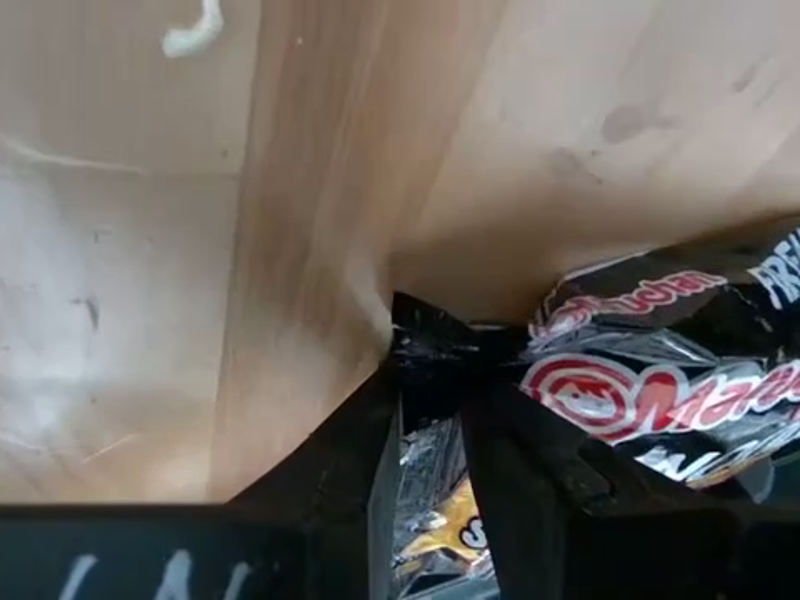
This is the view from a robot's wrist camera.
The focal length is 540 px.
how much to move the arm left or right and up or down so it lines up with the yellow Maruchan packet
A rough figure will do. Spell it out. right by one centimetre, down by three centimetres
